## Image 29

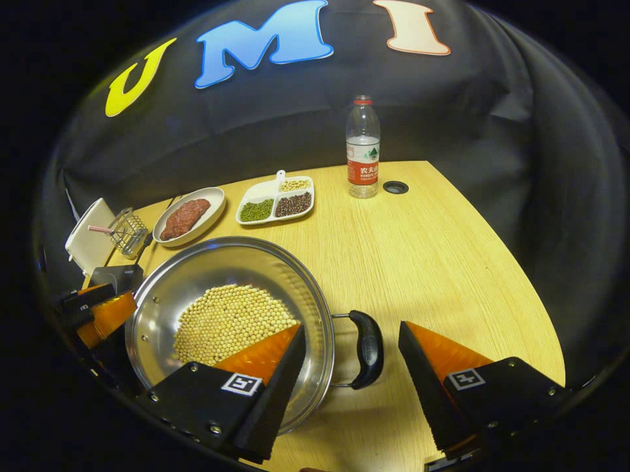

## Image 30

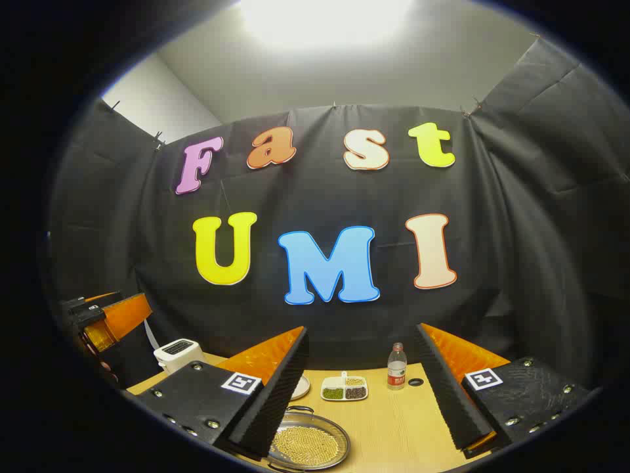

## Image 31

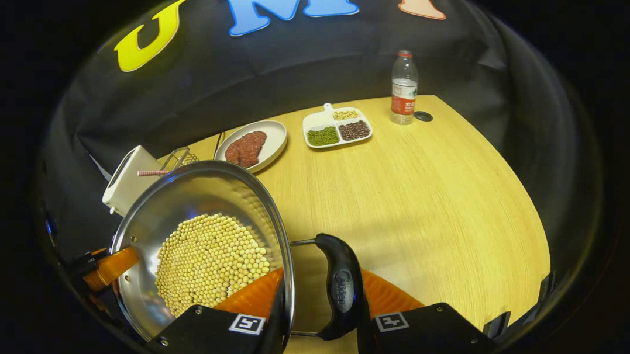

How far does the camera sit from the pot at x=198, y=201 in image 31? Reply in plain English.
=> The range from the camera to the pot at x=198, y=201 in image 31 is 209 millimeters.
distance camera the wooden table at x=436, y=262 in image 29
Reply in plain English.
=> The distance from the camera to the wooden table at x=436, y=262 in image 29 is 253 millimeters.
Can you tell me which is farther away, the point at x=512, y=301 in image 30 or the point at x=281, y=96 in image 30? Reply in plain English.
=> Between the point at x=512, y=301 in image 30 and the point at x=281, y=96 in image 30, the object deeper in the scene is the point at x=281, y=96 in image 30.
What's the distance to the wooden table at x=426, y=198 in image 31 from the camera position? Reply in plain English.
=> The wooden table at x=426, y=198 in image 31 appears at a camera distance of 281 millimeters.
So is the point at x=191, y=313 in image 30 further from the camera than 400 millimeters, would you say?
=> Yes
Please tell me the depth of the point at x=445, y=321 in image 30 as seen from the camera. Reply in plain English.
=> The camera sees the point at x=445, y=321 in image 30 at a depth of 635 millimeters.
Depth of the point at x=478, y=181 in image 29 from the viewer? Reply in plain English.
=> The distance from the camera to the point at x=478, y=181 in image 29 is 474 millimeters.
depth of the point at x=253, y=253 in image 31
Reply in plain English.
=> Relative to the camera, the point at x=253, y=253 in image 31 sits at a depth of 171 millimeters.
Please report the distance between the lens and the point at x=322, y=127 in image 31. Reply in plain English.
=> The range from the camera to the point at x=322, y=127 in image 31 is 458 millimeters.
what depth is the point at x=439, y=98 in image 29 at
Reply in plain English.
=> Measured from the camera, the point at x=439, y=98 in image 29 is 347 millimeters away.
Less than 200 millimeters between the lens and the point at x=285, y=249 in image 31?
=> Yes
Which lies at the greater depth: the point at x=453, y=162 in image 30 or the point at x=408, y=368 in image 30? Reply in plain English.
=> Comparing the point at x=408, y=368 in image 30 and the point at x=453, y=162 in image 30, the more distant object is the point at x=453, y=162 in image 30.
